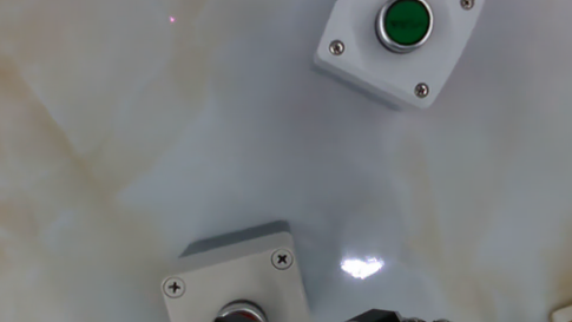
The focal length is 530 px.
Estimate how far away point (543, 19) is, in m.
0.368
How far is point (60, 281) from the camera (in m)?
0.372
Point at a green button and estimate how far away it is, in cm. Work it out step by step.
Pixel: (407, 15)
Edge pixels: (385, 21), (429, 21)
Size in the image = 429 − 385 = 44 px
Real size ≈ 2.4 cm
Depth = focal length × real size / size in the image = 530 × 2.4 / 44 = 28.9 cm
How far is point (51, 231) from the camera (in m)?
0.367
